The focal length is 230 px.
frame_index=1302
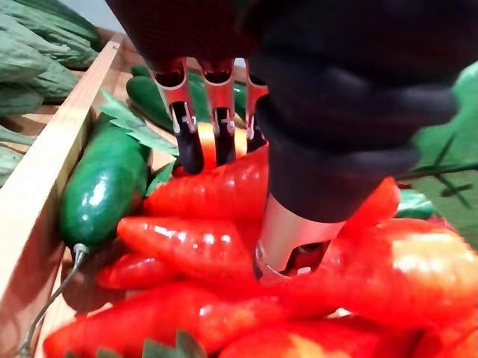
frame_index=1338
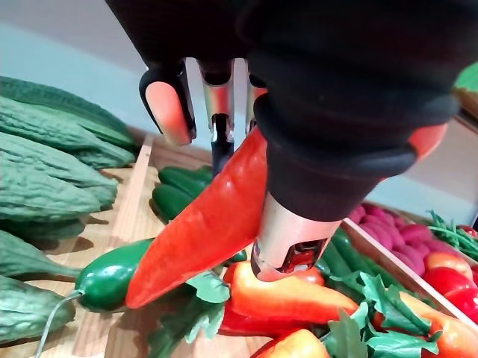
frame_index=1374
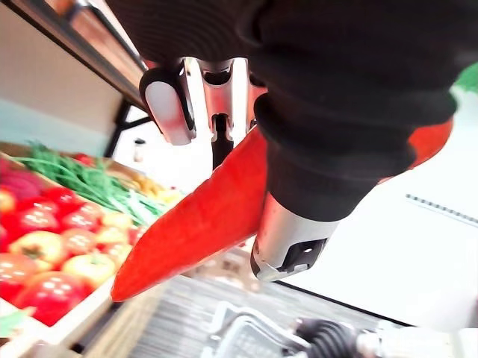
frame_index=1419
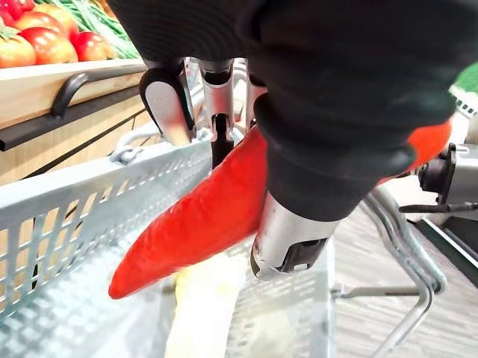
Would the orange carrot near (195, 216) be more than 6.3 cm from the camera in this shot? yep
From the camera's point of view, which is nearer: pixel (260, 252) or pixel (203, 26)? pixel (203, 26)
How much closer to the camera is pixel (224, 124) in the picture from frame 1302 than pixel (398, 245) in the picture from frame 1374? 144.3 cm
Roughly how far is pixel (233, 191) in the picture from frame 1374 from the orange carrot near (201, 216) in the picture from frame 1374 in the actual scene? 2.1 cm
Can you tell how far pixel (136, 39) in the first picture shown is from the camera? 8.4 cm
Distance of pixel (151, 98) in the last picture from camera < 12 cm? yep
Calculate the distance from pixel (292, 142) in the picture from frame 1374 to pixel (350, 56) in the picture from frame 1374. 2.2 cm
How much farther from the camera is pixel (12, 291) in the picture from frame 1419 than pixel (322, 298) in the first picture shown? 9.6 cm
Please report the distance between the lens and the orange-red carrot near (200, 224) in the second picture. 11.3 cm
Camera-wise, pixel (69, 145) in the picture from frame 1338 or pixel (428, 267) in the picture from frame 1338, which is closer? pixel (69, 145) in the picture from frame 1338
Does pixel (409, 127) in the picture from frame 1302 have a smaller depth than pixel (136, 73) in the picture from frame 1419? yep
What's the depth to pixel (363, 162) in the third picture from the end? 5.7 cm
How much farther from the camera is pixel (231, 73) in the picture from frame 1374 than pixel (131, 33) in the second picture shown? 4.3 cm
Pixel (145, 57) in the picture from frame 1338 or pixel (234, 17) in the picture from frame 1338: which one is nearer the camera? pixel (234, 17) in the picture from frame 1338
